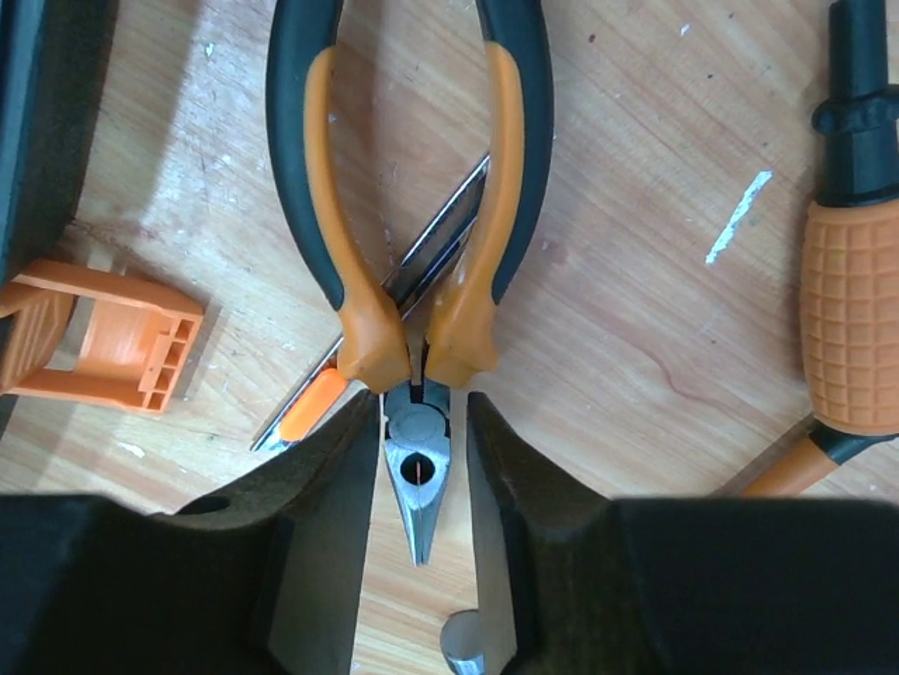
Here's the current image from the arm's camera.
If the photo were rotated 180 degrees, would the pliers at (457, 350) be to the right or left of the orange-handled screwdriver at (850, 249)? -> Right
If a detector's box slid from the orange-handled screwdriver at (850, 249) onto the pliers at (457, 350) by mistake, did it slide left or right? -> Left
